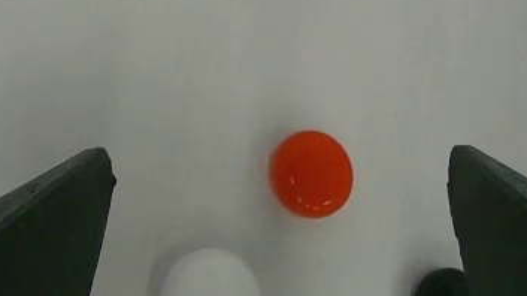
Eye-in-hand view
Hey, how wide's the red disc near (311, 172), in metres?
roughly 0.049m
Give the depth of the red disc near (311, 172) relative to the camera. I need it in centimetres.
roughly 32.0cm
